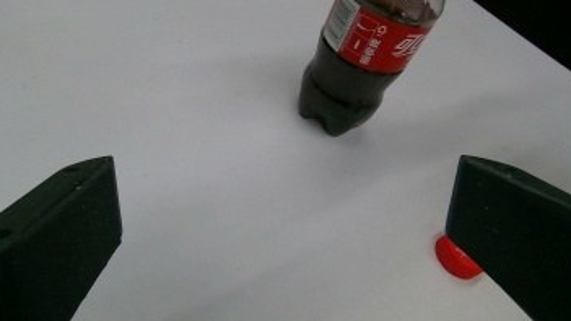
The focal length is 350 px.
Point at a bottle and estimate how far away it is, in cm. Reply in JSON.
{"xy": [387, 7], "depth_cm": 19.8}
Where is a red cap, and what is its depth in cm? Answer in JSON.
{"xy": [457, 263], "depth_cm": 22.3}
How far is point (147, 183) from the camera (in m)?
0.212
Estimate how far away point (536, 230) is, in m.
0.068
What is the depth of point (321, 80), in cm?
24.5
